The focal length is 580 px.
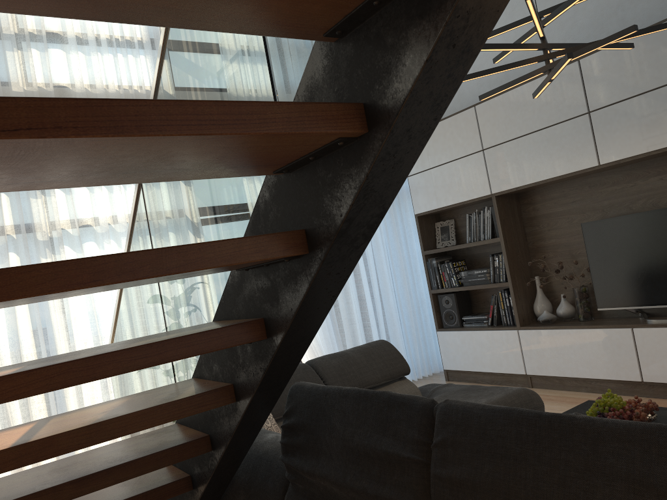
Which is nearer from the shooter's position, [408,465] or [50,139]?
[50,139]

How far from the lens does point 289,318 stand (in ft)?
4.16

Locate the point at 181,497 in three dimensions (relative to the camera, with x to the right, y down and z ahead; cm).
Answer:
(-55, 90, 210)

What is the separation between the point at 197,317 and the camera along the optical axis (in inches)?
72.9

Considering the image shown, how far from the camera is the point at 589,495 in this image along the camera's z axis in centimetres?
90

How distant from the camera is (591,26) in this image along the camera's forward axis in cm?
442

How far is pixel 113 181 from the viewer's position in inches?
39.0

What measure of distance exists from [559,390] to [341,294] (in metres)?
2.09

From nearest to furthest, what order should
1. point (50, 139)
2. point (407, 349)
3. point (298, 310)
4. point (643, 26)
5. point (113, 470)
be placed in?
point (50, 139) < point (298, 310) < point (113, 470) < point (643, 26) < point (407, 349)

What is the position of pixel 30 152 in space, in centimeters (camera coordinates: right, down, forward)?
(-38, -12, 73)

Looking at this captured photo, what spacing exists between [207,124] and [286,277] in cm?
51

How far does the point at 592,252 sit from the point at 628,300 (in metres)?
0.45

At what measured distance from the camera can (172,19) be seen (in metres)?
0.82

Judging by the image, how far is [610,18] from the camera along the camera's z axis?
169 inches

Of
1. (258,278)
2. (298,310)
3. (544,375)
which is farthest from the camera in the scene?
(544,375)

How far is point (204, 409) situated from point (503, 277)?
3975mm

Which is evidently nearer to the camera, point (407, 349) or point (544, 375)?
point (544, 375)

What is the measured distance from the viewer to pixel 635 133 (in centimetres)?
391

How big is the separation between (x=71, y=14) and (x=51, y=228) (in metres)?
3.91

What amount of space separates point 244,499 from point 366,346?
1.99 m

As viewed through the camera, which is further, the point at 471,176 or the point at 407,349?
the point at 407,349

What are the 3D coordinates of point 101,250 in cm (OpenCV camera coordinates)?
(-178, 0, 442)

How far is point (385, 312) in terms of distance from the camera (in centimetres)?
593
